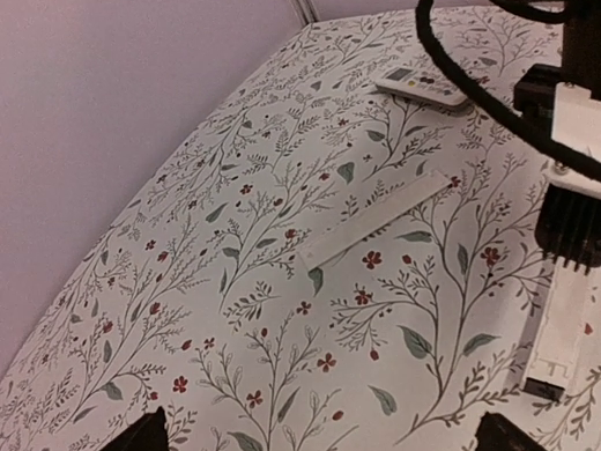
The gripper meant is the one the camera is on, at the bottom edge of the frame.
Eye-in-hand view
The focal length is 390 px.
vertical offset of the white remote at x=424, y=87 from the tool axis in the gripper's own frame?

Up: 0.064 m

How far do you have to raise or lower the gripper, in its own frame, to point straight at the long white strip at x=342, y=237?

Down: 0.061 m

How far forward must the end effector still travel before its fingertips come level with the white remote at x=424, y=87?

0.387 m

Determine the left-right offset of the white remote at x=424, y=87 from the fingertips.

Right: 0.116 m

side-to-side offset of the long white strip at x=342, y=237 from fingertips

Right: 0.018 m

